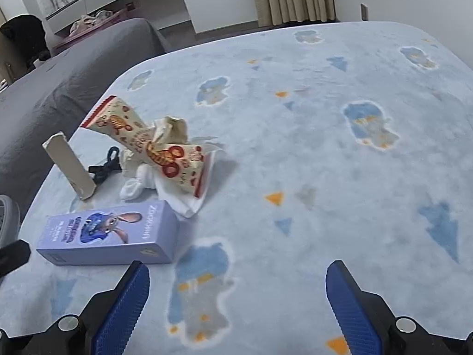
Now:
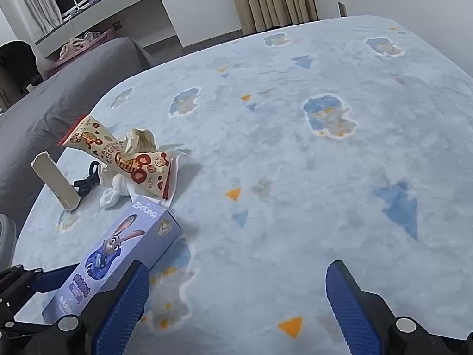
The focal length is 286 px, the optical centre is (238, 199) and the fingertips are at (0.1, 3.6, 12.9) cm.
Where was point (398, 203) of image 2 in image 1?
[441, 224]
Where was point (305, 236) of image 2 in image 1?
[352, 250]
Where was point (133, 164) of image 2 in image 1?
[165, 156]
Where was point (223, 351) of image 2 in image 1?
out of view
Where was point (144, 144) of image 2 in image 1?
[175, 134]
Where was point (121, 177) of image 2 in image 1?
[148, 168]
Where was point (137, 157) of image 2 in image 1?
[169, 149]
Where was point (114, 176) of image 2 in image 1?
[139, 166]
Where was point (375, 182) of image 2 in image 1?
[419, 200]
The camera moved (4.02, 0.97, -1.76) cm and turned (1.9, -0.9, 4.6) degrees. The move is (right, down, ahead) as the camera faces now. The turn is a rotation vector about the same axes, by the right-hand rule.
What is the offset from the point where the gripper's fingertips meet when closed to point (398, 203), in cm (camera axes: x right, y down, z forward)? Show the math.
In image 1: (441, 224)
Lens distortion: too large to triangulate
Depth by eye ~ 20.3 cm
Right of the camera ~ 12.9 cm
Down from the camera ~ 0.3 cm
Offset = (right, down, depth) - fingertips = (12.9, 0.3, 20.3) - (0.1, 3.6, 12.9) = (12.8, -3.3, 7.4) cm
Between the fingers? no
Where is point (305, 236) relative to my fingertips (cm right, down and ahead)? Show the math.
In image 1: (352, 250)
Lens distortion: too large to triangulate
Depth by eye ~ 21.3 cm
Right of the camera = (x - centre x) * depth / focal length = (305 - 238) * 21.3 / 286 = 5.0 cm
Down from the camera = (y - centre y) * depth / focal length = (236 - 199) * 21.3 / 286 = 2.8 cm
Offset = (right, down, depth) - fingertips = (5.0, 2.8, 21.3) - (0.1, 3.6, 12.9) = (4.9, -0.8, 8.4) cm
Between the fingers? no
